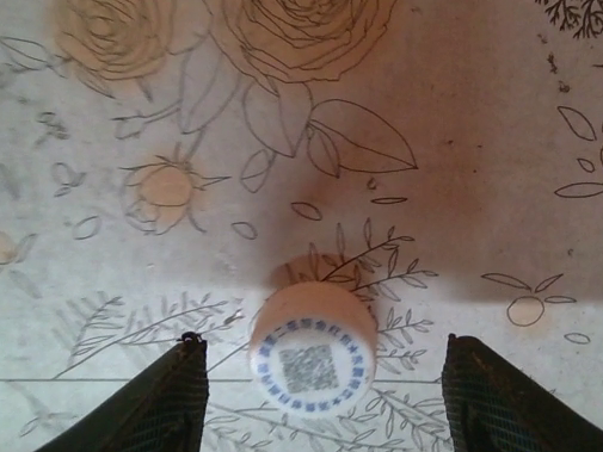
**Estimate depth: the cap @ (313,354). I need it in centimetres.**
The cap @ (313,354) sits about 10.1 centimetres away.

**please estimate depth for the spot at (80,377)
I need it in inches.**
About 5.1 inches from the camera.

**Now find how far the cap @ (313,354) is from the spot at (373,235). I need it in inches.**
The distance is about 1.2 inches.

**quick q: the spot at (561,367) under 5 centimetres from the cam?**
no

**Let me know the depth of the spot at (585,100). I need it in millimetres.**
About 93 millimetres from the camera.

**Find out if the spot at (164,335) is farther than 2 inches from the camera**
yes

